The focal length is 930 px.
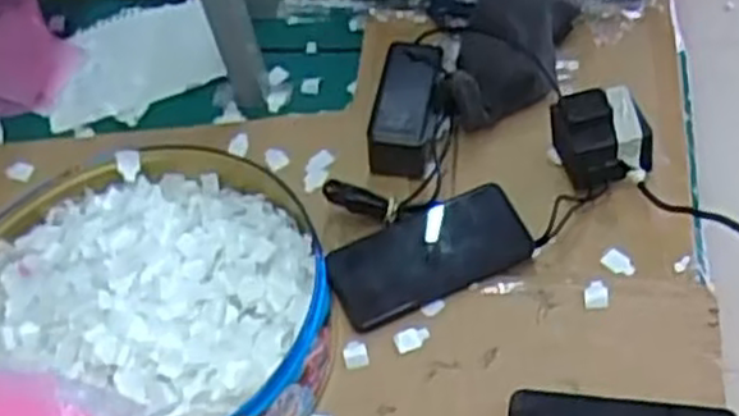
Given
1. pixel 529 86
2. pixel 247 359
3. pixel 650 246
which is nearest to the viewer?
pixel 247 359

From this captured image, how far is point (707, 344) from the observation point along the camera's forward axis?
27.98 inches

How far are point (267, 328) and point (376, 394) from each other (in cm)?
9.8

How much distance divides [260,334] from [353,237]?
5.83 inches

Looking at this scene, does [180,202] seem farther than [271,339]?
Yes

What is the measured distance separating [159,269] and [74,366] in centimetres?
9.7

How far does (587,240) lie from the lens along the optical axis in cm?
78.1

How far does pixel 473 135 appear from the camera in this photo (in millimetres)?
879

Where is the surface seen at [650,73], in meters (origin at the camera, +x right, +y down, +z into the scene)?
(0.279, -0.133, 0.918)

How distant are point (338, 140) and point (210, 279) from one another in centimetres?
21.5

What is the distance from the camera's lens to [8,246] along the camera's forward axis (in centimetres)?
78.4

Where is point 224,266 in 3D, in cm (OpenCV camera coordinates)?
(-11.6, 4.8, 75.7)

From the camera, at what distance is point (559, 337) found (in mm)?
730

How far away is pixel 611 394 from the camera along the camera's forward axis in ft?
2.26

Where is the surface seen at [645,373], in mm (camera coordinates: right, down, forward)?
(212, 127, 700)

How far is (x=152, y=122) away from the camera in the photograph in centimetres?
96.5

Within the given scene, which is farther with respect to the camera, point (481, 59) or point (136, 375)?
point (481, 59)

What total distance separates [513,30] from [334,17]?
0.24m

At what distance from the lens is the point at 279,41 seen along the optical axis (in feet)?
3.31

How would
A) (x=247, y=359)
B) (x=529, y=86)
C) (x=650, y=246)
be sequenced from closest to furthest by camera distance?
(x=247, y=359) < (x=650, y=246) < (x=529, y=86)

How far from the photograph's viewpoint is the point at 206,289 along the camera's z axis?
744 millimetres

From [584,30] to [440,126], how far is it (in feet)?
0.60

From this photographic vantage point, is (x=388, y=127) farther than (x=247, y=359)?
Yes
